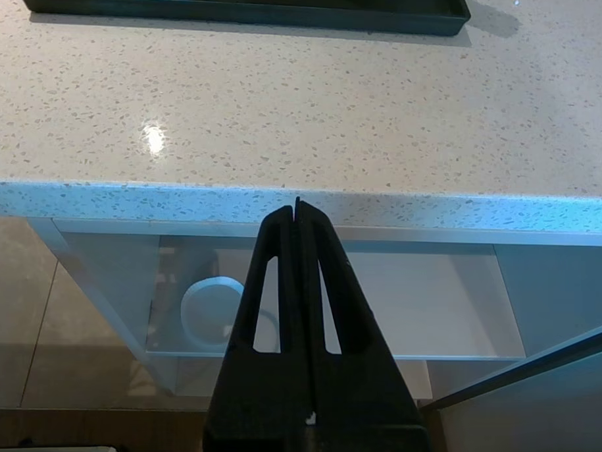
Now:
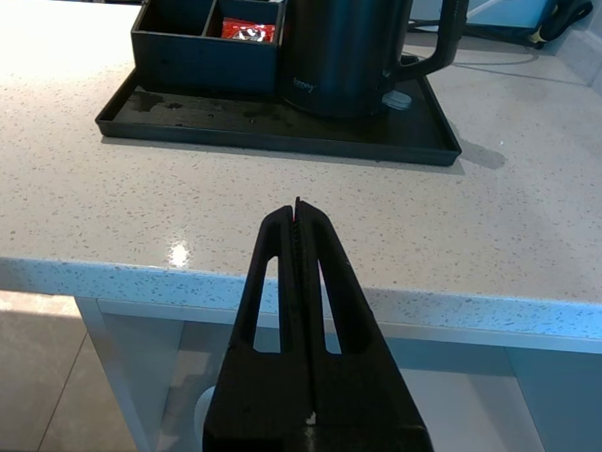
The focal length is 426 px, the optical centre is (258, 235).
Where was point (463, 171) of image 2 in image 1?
[469, 42]
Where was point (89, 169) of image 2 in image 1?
[19, 59]
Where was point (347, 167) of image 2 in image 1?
[334, 42]
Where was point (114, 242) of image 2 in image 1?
[59, 152]
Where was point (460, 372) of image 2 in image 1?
[442, 253]
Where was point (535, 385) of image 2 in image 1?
[513, 262]
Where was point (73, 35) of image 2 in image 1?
out of view
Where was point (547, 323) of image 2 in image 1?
[549, 221]
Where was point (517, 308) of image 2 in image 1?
[520, 207]
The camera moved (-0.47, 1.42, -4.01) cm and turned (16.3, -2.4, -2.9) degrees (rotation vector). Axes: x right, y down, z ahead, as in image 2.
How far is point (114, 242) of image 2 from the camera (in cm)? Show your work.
Same point in image 1: (59, 152)
Lens distortion: small
Without the rotation = (59, 152) rotated by (-16.3, 2.4, 2.9) degrees = (85, 266)
Disparity in x = 85 − 114 = -29 px
Pixels from centre = 85 − 258 = -173 px
Depth = (focal length × move right − pixels from centre × move ahead) ÷ disparity = (426 × (-0.47) − (-173) × (-4.01)) ÷ (-29) = (-200.22 − 693.73) ÷ (-29) = -893.95 ÷ (-29) = 30.8 cm
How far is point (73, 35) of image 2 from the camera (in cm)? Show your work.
Same point in image 1: out of view, so can't triangulate
Depth by eye ≈ 56.5 cm
